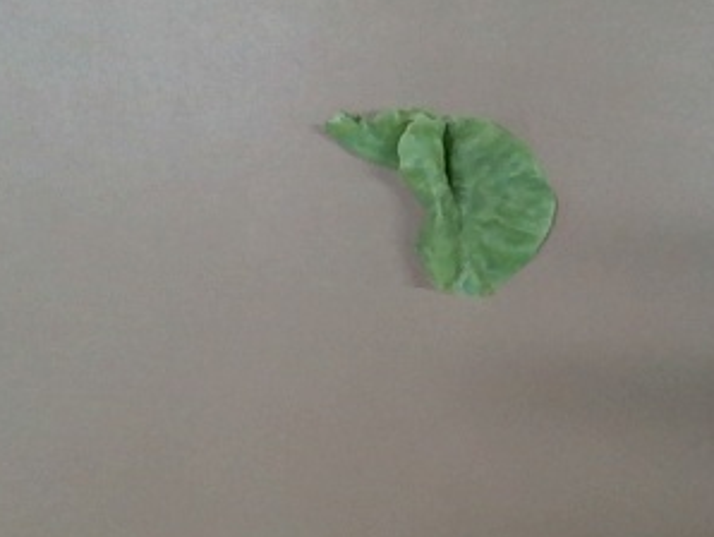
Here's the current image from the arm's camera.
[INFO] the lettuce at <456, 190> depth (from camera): 56 centimeters
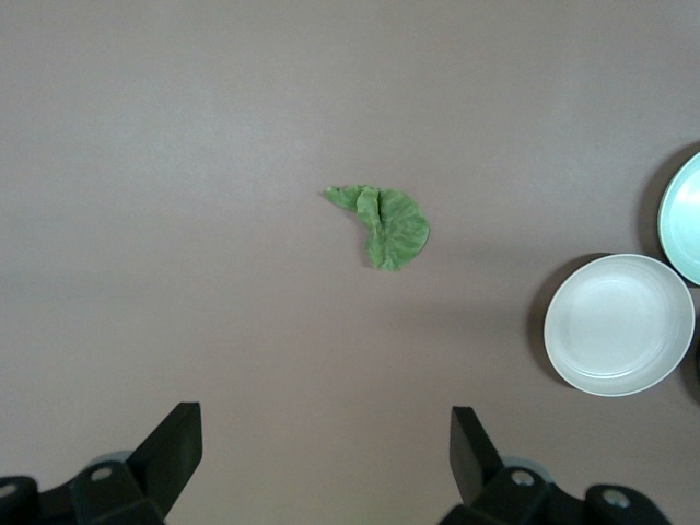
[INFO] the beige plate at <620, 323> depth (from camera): 58 centimeters
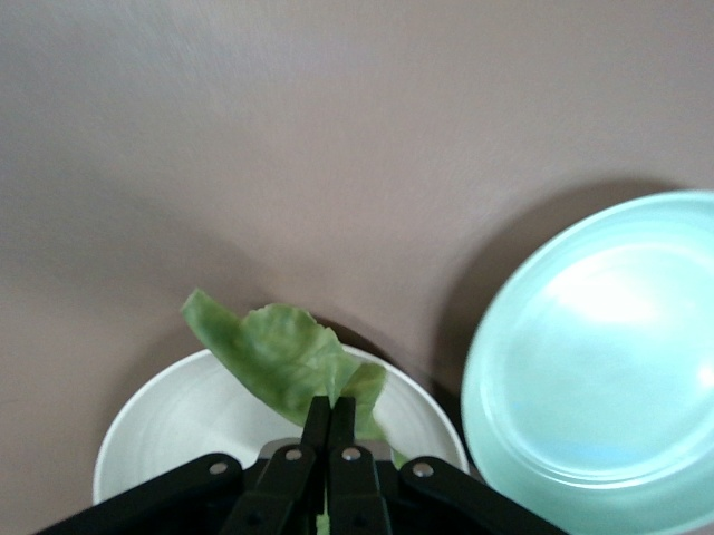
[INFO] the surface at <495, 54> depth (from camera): 20 centimeters
